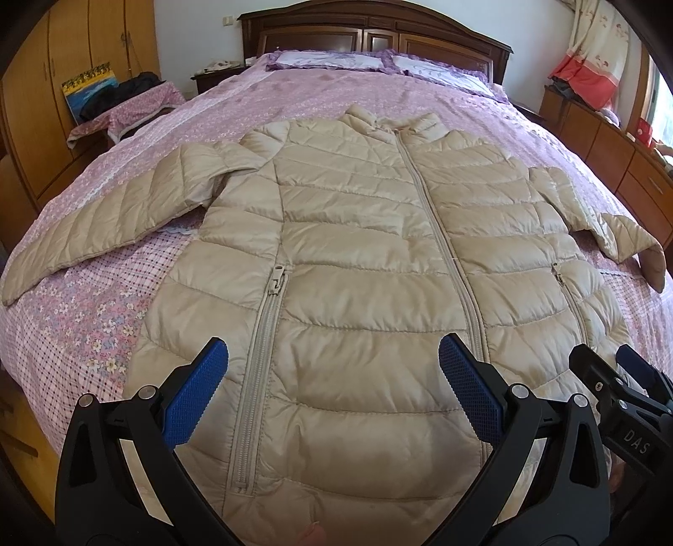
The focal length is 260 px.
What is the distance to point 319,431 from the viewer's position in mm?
108

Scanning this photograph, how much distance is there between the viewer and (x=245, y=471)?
94 mm

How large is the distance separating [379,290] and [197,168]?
22.1cm

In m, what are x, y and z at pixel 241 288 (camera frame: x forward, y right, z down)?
(0.165, -0.062, 0.013)

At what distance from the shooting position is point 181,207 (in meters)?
0.200

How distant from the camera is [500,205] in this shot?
8.96 inches

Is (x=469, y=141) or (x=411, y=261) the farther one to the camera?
(x=469, y=141)

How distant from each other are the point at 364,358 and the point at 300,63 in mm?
1553

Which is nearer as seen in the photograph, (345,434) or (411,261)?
(345,434)

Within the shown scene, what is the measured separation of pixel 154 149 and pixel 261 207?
0.379 m

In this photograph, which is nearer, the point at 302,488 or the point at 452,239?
the point at 302,488

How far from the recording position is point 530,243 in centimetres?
19.1

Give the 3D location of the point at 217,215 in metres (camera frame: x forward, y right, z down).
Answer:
(0.210, -0.104, -0.048)

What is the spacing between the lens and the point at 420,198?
245 millimetres

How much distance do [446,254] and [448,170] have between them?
15.8cm

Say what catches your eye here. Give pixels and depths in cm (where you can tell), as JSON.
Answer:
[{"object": "beige quilted puffer jacket", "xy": [370, 251], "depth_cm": 18.5}, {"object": "dark wooden headboard", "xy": [377, 33]}]

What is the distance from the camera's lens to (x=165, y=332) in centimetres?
13.1

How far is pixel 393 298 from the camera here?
15.4 cm
